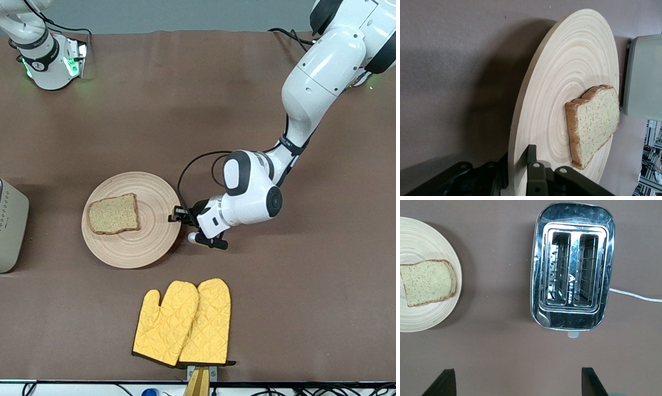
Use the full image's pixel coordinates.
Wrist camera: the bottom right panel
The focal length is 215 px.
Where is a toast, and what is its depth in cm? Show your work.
Pixel: (427, 283)
Opposite edges: (425, 261), (433, 302)
Size in the image = sqrt((433 - 425)**2 + (302 - 261)**2) = 42 px
Actual size ~ 11.1 cm
Distance = focal length * actual size / size in the image = 215 * 11.1 / 42 = 56.8 cm
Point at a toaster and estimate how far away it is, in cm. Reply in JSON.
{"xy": [573, 279], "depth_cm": 41.6}
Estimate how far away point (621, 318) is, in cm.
61.4
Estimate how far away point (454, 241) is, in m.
0.584
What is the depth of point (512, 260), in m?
0.590
